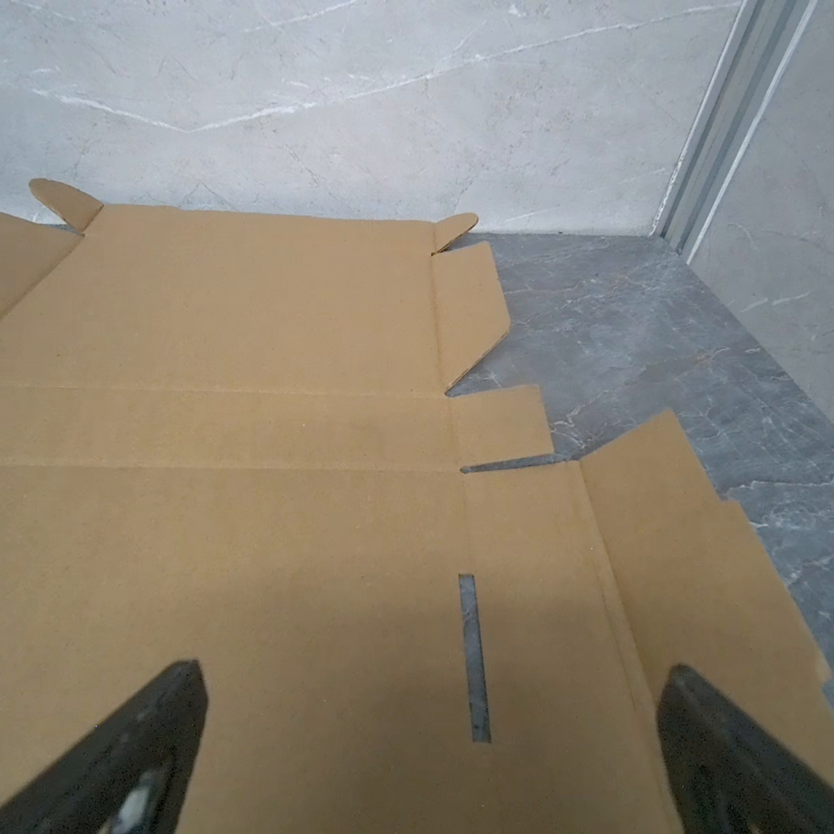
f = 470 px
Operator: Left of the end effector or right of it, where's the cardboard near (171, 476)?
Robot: left
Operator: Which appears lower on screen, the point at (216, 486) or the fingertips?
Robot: the fingertips
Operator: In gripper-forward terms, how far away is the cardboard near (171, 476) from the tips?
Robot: 5.0 inches
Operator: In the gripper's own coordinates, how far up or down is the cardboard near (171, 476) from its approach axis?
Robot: 1.4 inches down
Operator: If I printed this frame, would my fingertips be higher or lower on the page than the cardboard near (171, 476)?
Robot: lower
